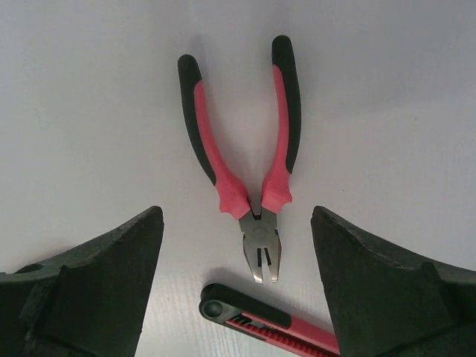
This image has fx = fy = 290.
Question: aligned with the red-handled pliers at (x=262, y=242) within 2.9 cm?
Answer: No.

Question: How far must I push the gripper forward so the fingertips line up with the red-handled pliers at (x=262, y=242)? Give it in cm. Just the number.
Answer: 0.9

